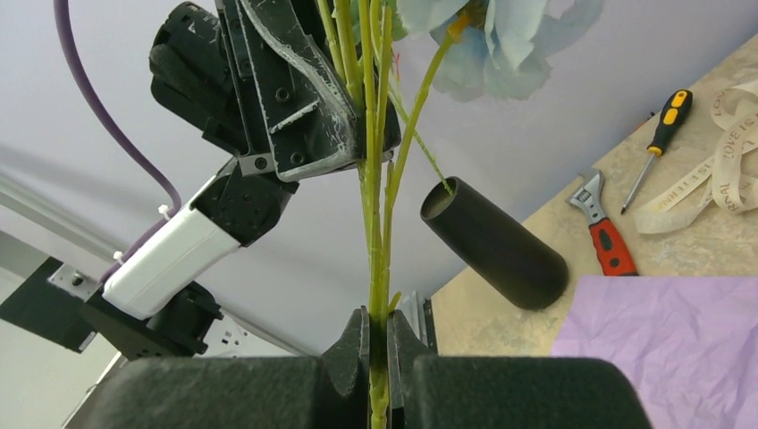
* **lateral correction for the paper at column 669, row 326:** right
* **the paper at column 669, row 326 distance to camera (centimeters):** 38.6
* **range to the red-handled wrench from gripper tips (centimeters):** 43.9
